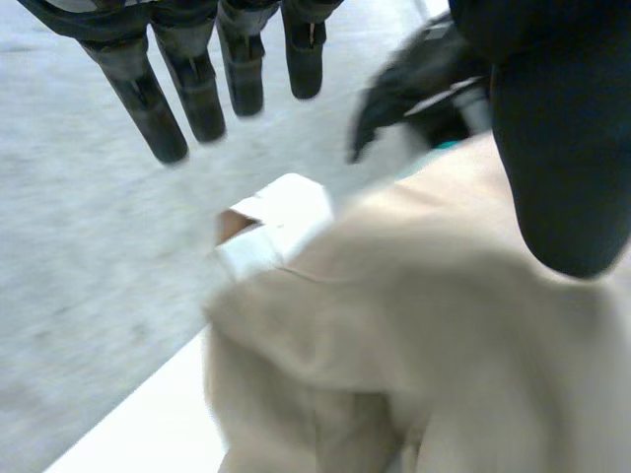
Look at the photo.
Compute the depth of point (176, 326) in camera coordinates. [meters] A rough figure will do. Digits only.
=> 0.69
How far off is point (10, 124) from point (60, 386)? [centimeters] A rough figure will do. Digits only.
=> 40
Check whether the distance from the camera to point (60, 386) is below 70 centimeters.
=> yes
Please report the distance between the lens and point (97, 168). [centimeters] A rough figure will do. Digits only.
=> 67
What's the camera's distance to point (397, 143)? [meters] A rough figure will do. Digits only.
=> 1.61
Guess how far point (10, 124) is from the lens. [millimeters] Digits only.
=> 587
